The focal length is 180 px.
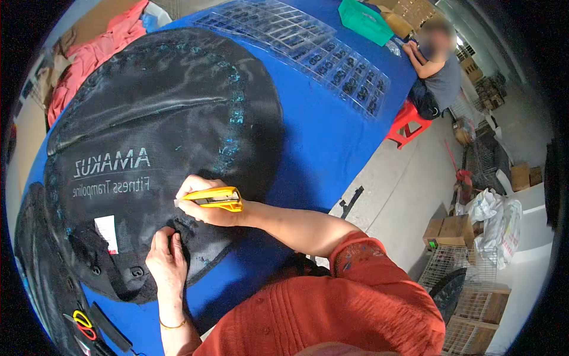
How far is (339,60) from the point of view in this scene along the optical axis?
551mm

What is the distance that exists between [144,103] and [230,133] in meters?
0.286

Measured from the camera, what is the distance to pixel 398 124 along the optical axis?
1.319 meters

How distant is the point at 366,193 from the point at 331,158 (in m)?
1.012

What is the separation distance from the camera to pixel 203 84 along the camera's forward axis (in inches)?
15.97

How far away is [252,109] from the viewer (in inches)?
16.55

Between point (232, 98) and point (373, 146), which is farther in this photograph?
point (373, 146)

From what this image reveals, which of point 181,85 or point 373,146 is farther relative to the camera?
point 373,146

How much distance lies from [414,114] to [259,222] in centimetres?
148.3

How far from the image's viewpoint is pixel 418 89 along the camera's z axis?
2.936 feet

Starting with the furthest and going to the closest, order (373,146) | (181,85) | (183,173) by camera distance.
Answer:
1. (373,146)
2. (181,85)
3. (183,173)

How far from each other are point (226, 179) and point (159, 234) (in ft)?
0.613

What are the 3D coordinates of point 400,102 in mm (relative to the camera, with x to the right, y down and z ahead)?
(517, -363, 609)

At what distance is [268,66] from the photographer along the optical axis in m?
0.470

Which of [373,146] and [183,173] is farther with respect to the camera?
[373,146]

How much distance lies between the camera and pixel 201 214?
0.932ft

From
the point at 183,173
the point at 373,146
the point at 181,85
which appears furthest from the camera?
the point at 373,146

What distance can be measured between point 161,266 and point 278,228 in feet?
0.771

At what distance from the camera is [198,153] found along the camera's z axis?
14.46 inches

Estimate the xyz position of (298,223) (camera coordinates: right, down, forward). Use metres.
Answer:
(0.031, 0.071, 0.338)

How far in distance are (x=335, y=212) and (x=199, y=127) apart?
106.6cm

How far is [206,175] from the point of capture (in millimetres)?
371

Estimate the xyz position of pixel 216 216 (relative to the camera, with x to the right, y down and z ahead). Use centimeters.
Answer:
(-11.2, 5.3, 29.2)
